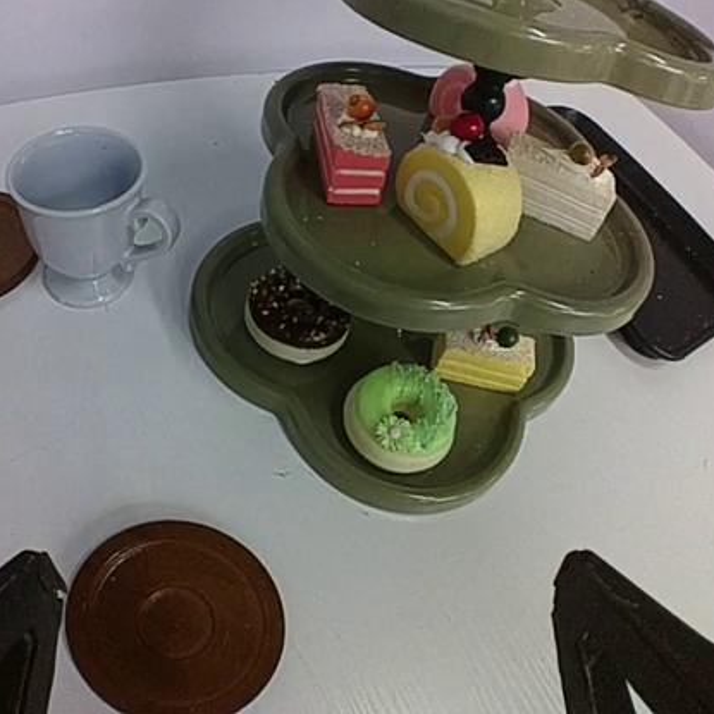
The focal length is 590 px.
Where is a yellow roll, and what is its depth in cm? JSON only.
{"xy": [467, 205], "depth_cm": 24.9}
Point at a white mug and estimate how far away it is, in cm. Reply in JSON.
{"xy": [76, 176], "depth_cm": 35.7}
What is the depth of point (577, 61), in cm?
17.1
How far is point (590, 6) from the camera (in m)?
0.262
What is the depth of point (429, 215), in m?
0.269
